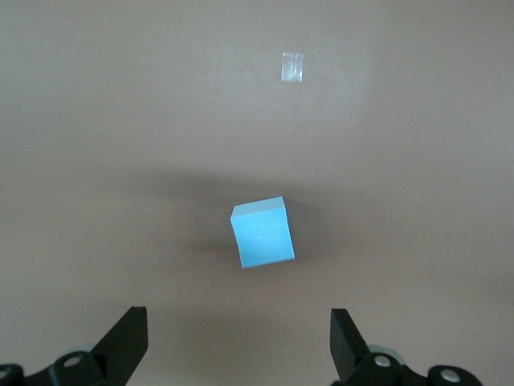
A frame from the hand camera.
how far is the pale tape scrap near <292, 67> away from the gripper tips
about 0.291 m

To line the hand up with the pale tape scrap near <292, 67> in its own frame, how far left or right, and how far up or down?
right: 0.048 m, up: 0.193 m

